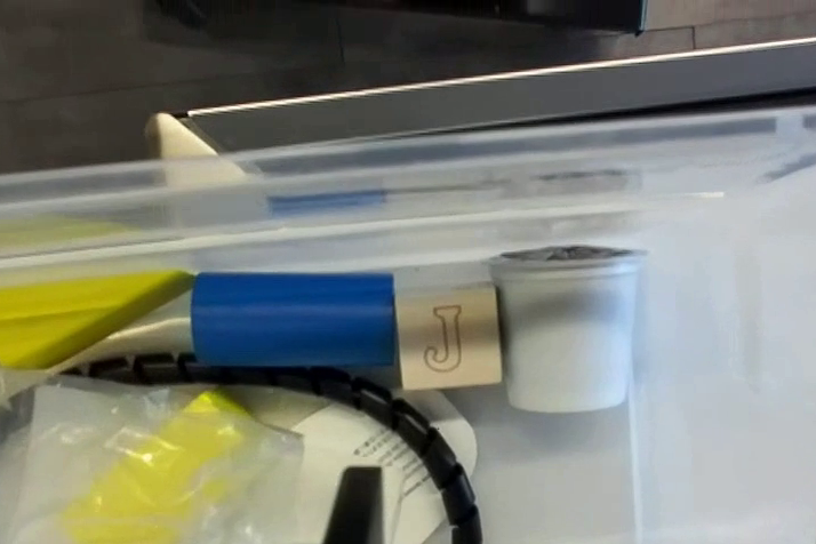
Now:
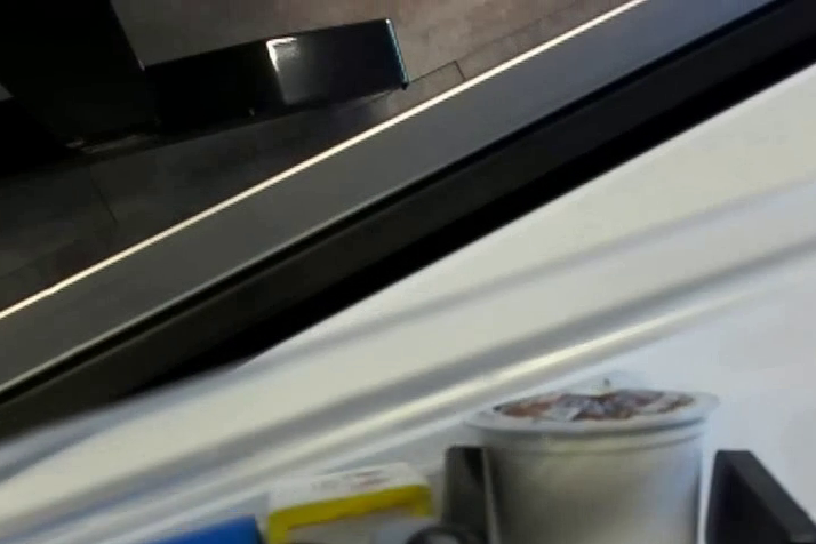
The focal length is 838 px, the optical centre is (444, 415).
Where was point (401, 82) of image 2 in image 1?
[636, 29]
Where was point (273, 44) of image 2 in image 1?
out of view
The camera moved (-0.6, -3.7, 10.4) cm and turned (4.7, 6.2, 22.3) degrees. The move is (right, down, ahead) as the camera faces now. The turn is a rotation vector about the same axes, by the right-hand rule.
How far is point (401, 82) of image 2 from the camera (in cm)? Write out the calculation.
Same point in image 1: (636, 29)
Lens distortion: small
Corrected for the turn = (636, 29) rotated by (-4.7, -6.2, -22.3) degrees = (400, 87)
Disparity in y = 87 − 82 = 5 px, too small to triangulate
Estimated depth ≈ 100.2 cm
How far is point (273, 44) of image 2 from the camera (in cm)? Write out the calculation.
Same point in image 1: out of view, so can't triangulate
Estimated depth ≈ 94.7 cm
